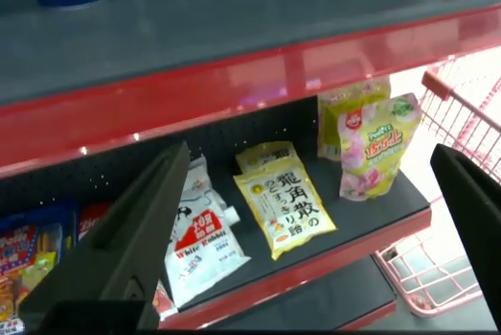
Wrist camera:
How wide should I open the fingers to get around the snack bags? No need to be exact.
5in.
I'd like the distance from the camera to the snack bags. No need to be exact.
23in.
